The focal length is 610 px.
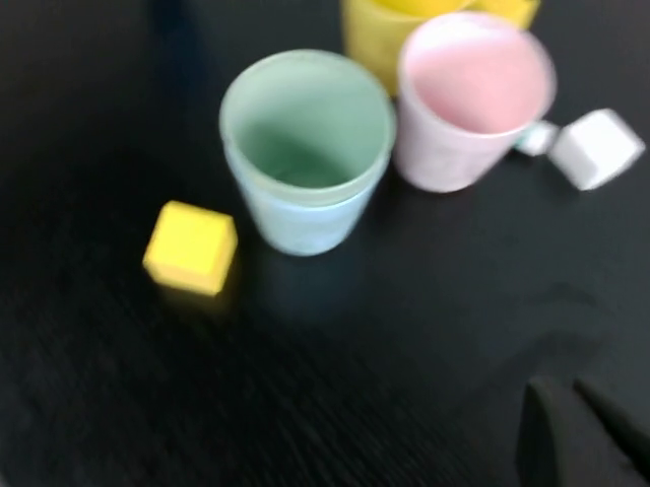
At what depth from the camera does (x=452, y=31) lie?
361 millimetres

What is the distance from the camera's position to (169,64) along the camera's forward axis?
44.5cm

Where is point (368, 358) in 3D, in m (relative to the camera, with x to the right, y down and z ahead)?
(0.031, 0.065, 0.367)

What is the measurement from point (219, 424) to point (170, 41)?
28.0 cm

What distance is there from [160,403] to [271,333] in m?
0.074

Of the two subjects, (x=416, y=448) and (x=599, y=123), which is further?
(x=599, y=123)

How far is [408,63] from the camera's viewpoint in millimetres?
353

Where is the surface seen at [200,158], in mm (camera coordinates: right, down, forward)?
(-78, -62, 414)

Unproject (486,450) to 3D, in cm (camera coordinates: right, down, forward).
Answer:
(9.7, 11.4, 35.1)

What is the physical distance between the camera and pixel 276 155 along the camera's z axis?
370 millimetres

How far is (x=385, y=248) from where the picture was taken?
1.306ft

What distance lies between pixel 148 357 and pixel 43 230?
0.352 ft

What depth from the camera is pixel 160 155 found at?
0.413 m

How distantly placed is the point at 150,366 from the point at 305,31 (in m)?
0.274

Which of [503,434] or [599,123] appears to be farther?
[599,123]

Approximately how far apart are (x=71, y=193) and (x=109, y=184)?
0.024 metres

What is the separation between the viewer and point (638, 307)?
394 millimetres

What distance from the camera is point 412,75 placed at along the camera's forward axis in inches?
14.39

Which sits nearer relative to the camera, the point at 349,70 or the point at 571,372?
the point at 349,70

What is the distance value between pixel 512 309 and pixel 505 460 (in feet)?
0.299

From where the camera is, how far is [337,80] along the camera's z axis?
32.0 centimetres
